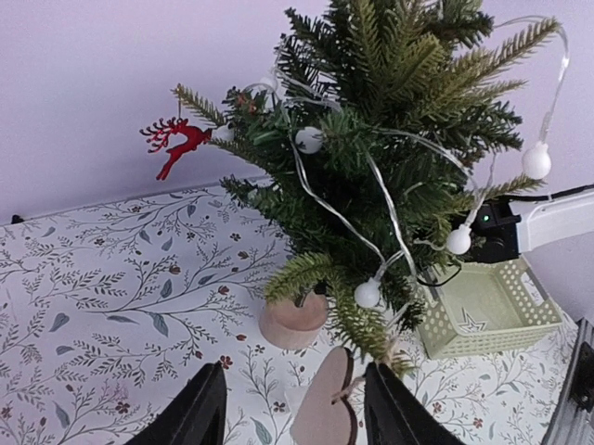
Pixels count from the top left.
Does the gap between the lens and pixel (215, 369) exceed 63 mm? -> yes
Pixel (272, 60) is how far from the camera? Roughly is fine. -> 516 mm
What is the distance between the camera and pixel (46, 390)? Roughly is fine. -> 229 mm
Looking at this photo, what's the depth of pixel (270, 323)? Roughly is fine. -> 354 mm
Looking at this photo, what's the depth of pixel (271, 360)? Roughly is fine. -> 347 mm
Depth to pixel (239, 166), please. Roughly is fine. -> 617 mm
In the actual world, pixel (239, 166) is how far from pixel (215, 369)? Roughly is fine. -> 558 mm
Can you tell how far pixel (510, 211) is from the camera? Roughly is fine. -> 334 mm
